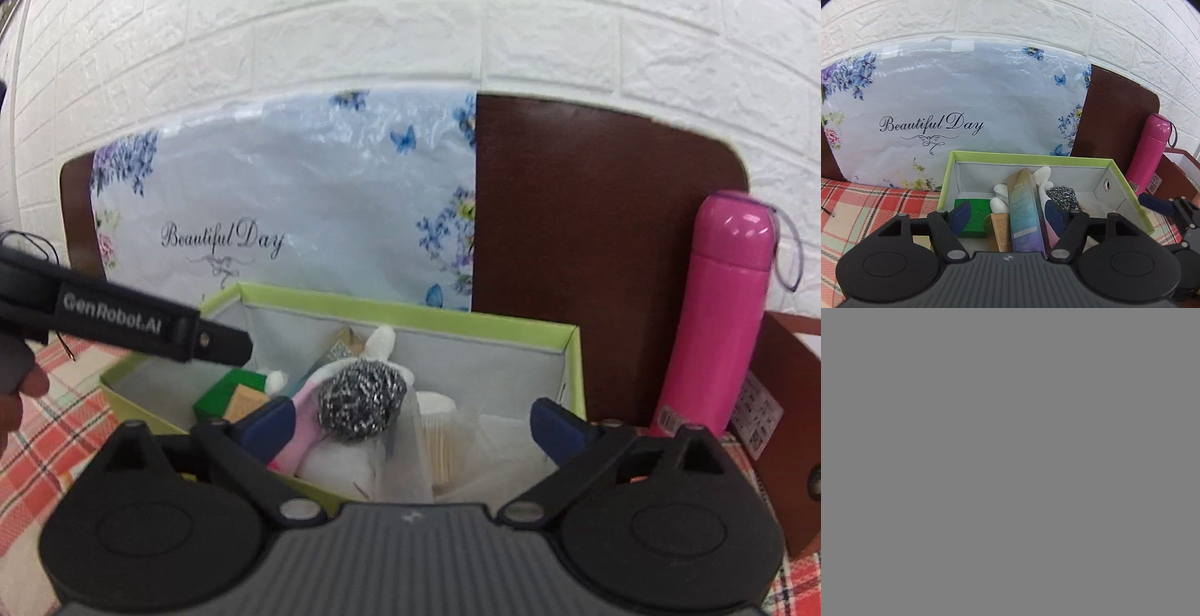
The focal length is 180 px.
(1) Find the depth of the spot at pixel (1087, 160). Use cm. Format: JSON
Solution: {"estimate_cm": 28.1}
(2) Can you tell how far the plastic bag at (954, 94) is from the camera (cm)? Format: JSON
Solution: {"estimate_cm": 22.4}
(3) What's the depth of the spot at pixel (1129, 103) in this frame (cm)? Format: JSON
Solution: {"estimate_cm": 25.8}
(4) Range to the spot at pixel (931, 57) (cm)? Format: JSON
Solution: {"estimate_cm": 18.9}
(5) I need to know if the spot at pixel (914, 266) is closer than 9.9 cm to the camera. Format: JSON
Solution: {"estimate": true}
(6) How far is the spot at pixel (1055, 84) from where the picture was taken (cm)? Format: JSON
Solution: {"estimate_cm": 23.2}
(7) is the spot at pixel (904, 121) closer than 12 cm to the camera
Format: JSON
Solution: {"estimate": false}
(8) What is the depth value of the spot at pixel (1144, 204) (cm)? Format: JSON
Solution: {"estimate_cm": 17.5}
